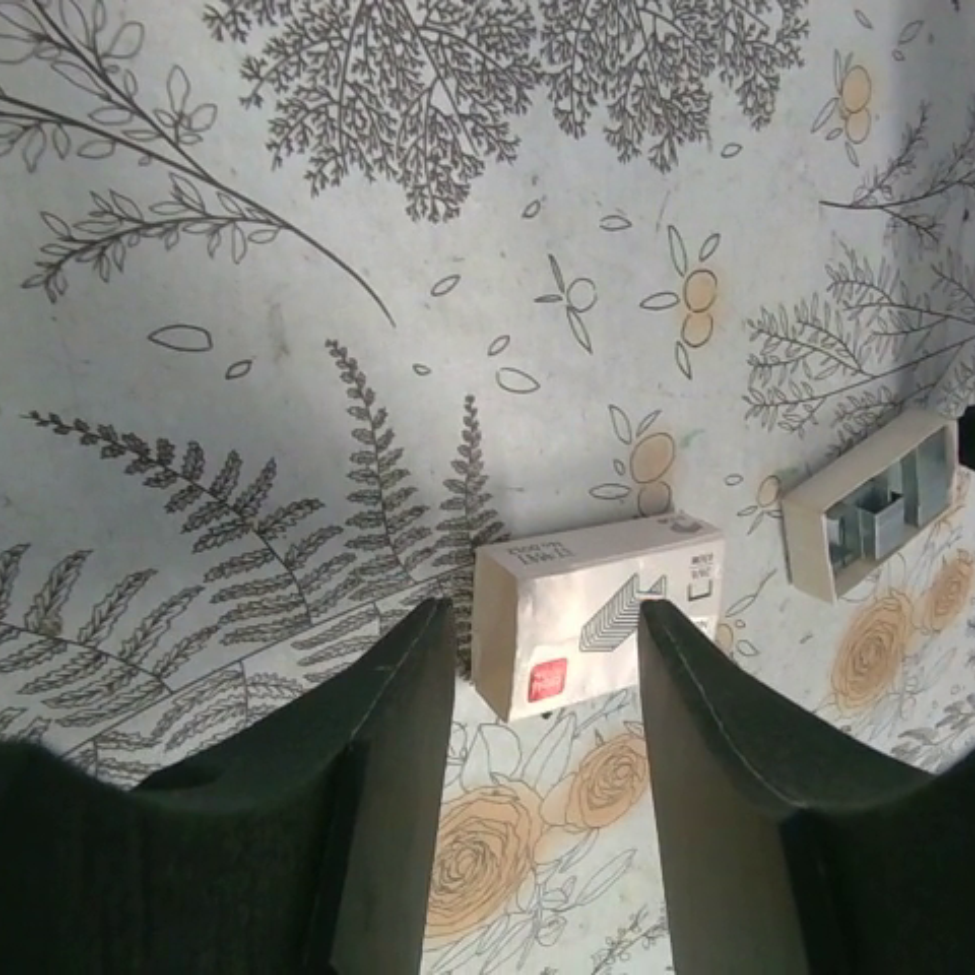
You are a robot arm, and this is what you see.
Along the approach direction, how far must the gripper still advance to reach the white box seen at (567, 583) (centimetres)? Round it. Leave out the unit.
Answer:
1
